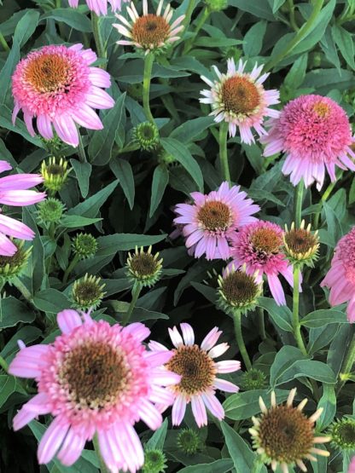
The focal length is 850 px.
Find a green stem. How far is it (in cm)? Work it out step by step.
Location: (296, 311)
Endpoints: (294, 266), (303, 354)
Span in pixels = sqrt((303 - 294)^2 + (354 - 266)^2) = 88 px
Actual span ≈ 5.8 cm
Depth = focal length * actual span / span in pixels = 850 * 5.8 / 88 = 56.0 cm
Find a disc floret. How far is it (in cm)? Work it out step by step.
Location: (286, 435)
Endpoints: (259, 398), (306, 470)
Span in pixels = sqrt((306 - 259)^2 + (470 - 398)^2) = 86 px
Actual span ≈ 4.5 cm
Depth = focal length * actual span / span in pixels = 850 * 4.5 / 86 = 44.5 cm
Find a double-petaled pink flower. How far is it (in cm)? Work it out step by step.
Location: (61, 91)
Endpoints: (14, 74), (110, 107)
Span in pixels = sqrt((110 - 14)^2 + (107 - 74)^2) = 102 px
Actual span ≈ 6.5 cm
Depth = focal length * actual span / span in pixels = 850 * 6.5 / 102 = 54.2 cm
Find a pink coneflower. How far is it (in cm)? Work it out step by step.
Location: (94, 389)
Endpoints: (60, 313), (131, 471)
Span in pixels = sqrt((131 - 60)^2 + (471 - 313)^2) = 173 px
Actual span ≈ 8.3 cm
Depth = focal length * actual span / span in pixels = 850 * 8.3 / 173 = 40.8 cm
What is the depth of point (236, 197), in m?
0.63
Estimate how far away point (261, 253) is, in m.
0.59
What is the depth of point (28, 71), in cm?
54.5
